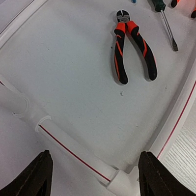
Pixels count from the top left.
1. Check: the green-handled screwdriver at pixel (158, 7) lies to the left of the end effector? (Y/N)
N
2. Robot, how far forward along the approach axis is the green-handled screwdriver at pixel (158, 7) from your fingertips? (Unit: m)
0.284 meters
